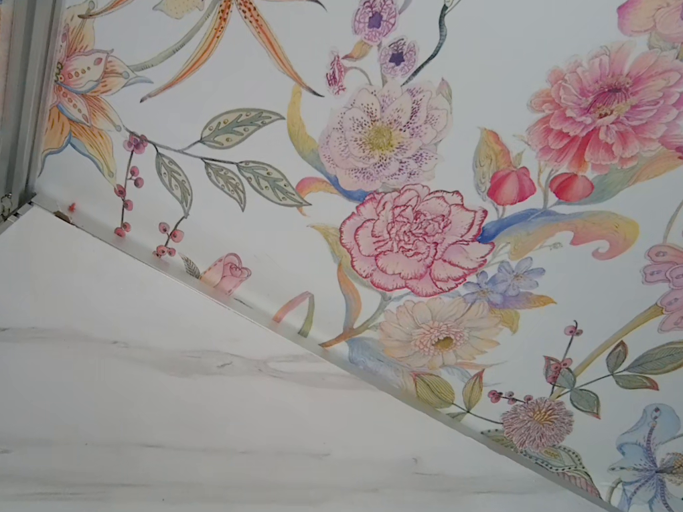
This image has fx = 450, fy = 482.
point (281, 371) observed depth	0.500 m
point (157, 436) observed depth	0.349 m
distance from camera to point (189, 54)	0.444 m
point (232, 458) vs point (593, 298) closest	point (232, 458)
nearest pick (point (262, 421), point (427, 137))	point (262, 421)
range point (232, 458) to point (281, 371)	0.132 m
